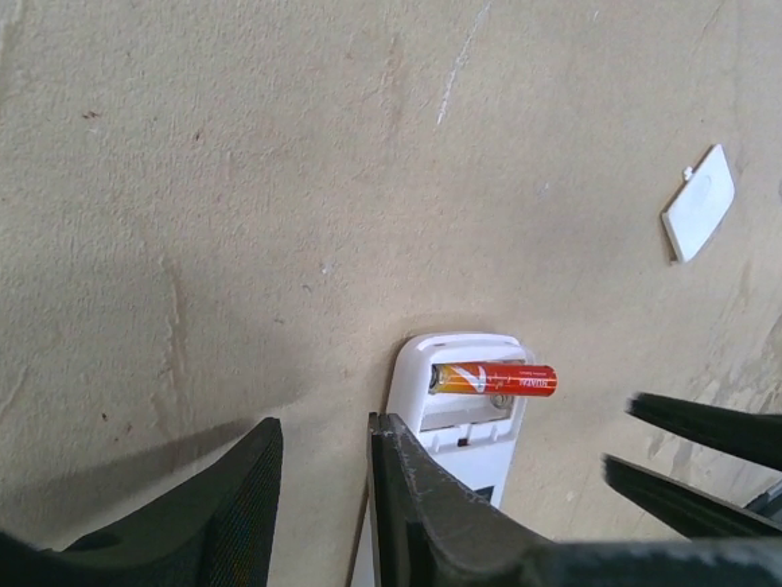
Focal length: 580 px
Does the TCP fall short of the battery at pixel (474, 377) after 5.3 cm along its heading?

no

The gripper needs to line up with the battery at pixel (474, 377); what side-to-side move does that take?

1.7 in right

